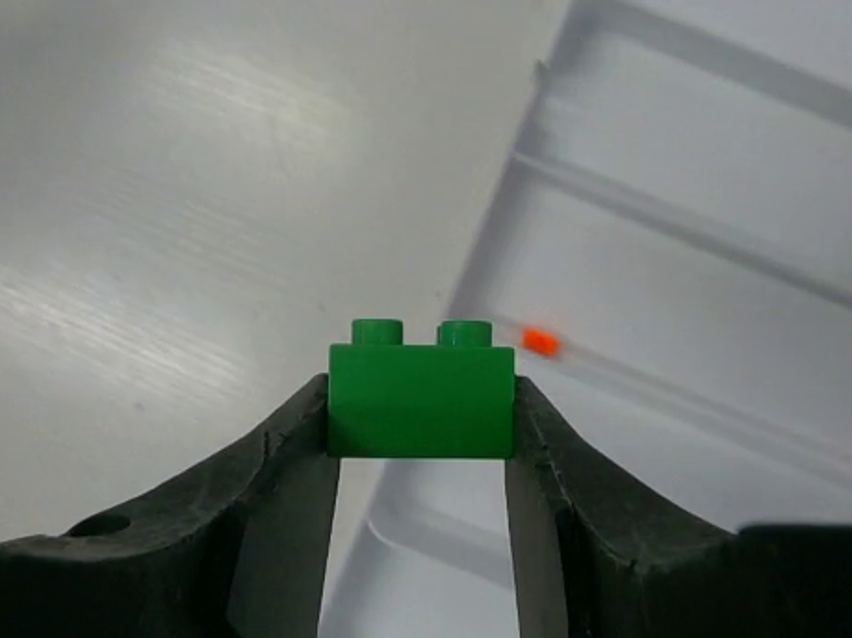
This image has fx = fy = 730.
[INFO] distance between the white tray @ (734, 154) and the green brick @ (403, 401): 11 inches.
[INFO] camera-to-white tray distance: 14 inches.
